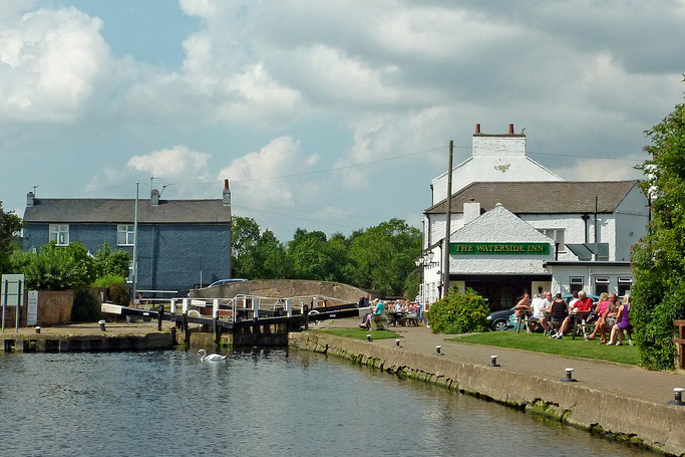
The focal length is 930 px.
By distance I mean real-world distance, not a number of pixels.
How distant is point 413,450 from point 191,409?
7.11m

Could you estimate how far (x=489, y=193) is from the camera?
58762mm

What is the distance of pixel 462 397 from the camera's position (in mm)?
21704

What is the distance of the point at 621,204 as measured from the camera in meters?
55.5

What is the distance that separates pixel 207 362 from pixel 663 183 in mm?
19020

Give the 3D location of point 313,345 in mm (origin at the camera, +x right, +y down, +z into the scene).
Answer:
(-1210, 4849, 38929)

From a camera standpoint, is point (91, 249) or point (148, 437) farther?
point (91, 249)

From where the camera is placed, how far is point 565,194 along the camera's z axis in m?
57.3

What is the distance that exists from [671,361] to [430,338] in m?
14.6

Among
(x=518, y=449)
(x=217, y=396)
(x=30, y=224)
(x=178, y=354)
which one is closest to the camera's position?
(x=518, y=449)

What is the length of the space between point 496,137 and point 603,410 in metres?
50.4

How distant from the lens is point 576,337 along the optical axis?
28493mm

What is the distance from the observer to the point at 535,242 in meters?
49.5

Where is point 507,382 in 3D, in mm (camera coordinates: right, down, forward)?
(3527, 3270, 19809)

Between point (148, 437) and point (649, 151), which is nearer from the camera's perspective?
point (148, 437)

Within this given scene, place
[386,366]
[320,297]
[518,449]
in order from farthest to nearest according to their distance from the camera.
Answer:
1. [320,297]
2. [386,366]
3. [518,449]

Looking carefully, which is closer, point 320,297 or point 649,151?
point 649,151

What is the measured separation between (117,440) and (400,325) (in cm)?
3101

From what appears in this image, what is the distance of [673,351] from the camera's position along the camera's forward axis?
19.2m

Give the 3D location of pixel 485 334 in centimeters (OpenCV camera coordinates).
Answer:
(481, 357, 3121)

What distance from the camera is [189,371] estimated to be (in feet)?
99.5

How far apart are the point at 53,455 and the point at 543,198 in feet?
150

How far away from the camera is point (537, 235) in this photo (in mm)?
49649
